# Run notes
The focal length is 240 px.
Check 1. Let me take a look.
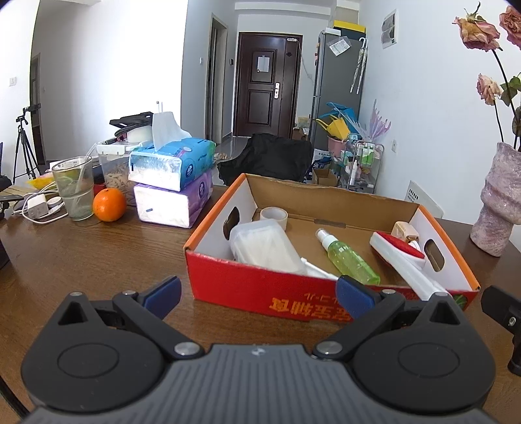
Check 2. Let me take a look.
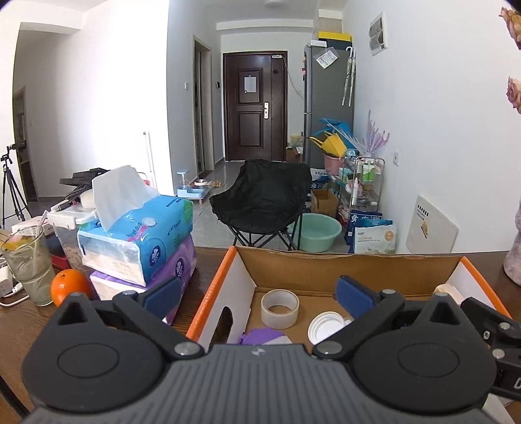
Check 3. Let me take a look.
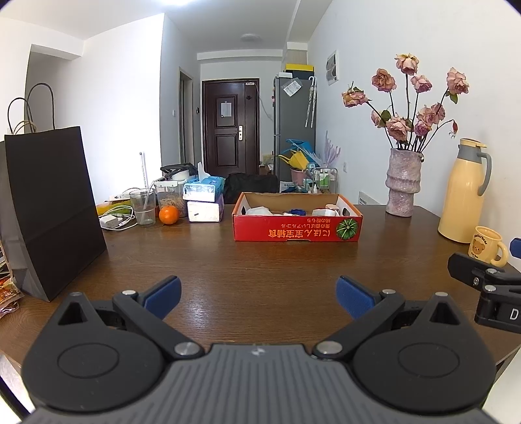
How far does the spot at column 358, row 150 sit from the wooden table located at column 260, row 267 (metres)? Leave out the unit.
1.598
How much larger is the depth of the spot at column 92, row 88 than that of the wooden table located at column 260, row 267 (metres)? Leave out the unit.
1.836
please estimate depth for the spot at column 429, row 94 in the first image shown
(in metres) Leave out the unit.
1.005
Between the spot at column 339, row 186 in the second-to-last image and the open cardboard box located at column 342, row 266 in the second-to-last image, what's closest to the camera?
open cardboard box located at column 342, row 266 in the second-to-last image
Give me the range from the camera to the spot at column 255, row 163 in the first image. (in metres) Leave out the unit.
1.637
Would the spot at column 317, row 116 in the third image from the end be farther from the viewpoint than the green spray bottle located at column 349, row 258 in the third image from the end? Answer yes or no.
Yes.
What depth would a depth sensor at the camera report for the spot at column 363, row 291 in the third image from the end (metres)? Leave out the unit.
0.104
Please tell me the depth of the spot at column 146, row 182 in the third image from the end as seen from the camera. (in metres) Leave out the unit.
0.347
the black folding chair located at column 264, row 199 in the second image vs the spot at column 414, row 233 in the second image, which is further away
black folding chair located at column 264, row 199 in the second image
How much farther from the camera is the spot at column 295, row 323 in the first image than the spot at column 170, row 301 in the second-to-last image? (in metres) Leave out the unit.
0.118
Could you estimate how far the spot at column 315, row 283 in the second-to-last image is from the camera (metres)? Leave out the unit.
0.296
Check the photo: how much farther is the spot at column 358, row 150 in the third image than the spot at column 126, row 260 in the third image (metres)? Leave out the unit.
1.243
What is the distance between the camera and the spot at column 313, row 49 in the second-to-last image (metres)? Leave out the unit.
2.146
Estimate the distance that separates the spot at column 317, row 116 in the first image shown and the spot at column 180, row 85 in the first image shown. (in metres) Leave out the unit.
1.544
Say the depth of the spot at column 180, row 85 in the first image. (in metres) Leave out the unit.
2.178
